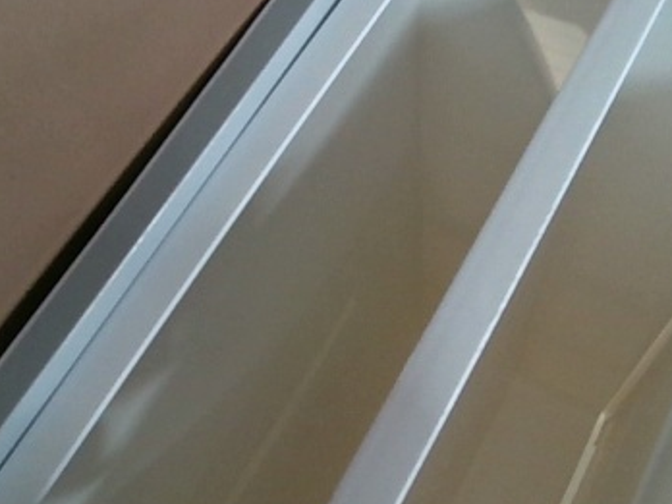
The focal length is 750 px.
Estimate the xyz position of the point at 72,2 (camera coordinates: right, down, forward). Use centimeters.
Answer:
(-5.2, -4.9, 14.6)

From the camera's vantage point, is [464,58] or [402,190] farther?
[402,190]

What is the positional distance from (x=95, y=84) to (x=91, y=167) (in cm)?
2.0

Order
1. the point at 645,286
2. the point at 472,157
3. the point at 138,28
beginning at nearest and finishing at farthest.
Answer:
the point at 138,28 → the point at 472,157 → the point at 645,286

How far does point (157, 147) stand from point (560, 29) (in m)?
0.122

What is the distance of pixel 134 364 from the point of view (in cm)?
16.7

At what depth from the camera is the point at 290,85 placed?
19.5cm

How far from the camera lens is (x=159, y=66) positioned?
0.178 meters

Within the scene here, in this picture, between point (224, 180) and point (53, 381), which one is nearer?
point (53, 381)

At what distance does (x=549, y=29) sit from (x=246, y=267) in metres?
0.114

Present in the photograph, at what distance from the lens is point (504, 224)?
16.8 centimetres

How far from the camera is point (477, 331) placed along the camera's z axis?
0.156 m

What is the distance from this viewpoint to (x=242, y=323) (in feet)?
0.728

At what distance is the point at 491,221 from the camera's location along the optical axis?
16.9 cm

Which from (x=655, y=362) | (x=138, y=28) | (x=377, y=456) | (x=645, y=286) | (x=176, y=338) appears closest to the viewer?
(x=377, y=456)

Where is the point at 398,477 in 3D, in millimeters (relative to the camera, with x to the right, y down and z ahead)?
(12, 44, 143)

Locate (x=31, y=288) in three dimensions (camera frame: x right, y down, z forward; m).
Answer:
(-0.070, 0.009, 0.170)

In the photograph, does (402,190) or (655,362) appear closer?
(402,190)

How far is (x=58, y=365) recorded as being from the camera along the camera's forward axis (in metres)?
0.161

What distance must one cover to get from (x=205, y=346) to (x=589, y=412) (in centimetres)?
30.9

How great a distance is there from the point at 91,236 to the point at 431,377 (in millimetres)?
90

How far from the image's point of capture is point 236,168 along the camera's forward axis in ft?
0.608

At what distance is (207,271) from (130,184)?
0.100 feet
